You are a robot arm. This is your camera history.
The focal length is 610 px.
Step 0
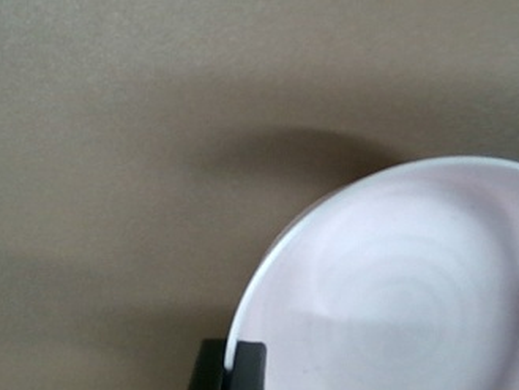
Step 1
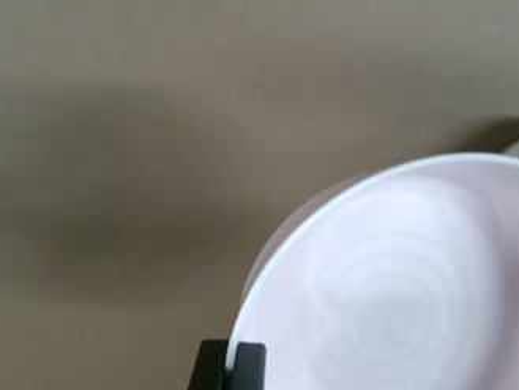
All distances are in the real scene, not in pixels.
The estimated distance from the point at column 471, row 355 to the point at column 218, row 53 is 19.6 cm.
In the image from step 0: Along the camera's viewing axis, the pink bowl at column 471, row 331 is 19.3 cm out.
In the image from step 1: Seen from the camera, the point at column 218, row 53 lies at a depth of 31.6 cm.
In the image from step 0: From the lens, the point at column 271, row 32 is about 18.3 cm away.
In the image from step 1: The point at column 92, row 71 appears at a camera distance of 31.1 cm.
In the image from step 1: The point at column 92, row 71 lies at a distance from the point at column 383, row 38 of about 15.4 cm.
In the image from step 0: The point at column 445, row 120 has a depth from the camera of 18.8 cm.
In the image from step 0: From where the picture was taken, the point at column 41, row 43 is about 18.5 cm away.
